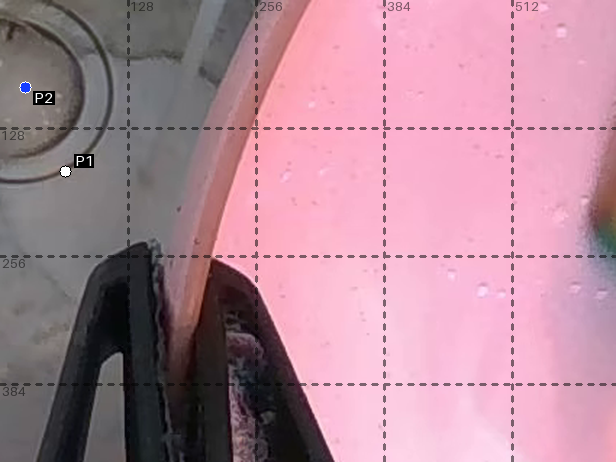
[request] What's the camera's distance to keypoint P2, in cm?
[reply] 53.0
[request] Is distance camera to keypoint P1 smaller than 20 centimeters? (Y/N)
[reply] N
